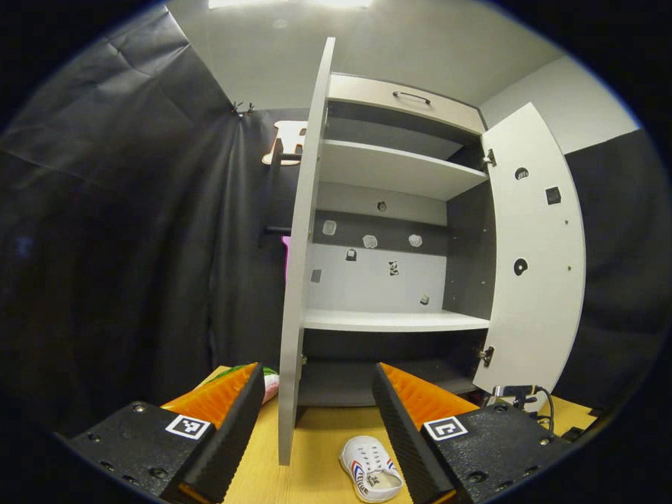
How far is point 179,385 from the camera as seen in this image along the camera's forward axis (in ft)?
1.94

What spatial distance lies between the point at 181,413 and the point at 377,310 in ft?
2.47

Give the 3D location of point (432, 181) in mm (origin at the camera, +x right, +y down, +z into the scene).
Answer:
(301, -251, 674)

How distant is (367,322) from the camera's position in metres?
0.48

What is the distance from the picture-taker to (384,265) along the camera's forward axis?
2.583 feet

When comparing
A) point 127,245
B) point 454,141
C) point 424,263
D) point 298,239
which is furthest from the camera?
point 424,263

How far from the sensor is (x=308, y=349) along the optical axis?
667mm

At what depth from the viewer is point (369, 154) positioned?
1.885 ft

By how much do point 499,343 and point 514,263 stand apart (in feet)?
0.68

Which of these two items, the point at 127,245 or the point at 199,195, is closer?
the point at 127,245

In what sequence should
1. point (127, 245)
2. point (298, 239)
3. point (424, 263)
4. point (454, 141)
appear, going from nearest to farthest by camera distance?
point (298, 239), point (127, 245), point (454, 141), point (424, 263)

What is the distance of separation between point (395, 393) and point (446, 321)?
0.49 metres

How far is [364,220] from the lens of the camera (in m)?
0.79

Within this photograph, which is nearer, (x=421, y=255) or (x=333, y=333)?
(x=333, y=333)

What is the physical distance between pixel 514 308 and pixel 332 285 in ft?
1.78

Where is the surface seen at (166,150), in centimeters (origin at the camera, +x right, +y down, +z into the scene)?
(-55.6, -39.9, 58.6)

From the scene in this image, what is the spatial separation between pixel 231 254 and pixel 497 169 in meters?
0.99

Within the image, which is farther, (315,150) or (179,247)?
(179,247)

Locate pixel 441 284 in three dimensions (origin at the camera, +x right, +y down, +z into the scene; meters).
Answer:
(0.381, 0.129, 0.796)

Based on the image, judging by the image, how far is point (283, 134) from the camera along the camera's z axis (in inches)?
40.46

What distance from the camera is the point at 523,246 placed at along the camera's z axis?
16.08 inches

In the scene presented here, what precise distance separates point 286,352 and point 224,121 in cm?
124.2

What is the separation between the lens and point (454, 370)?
55.0cm
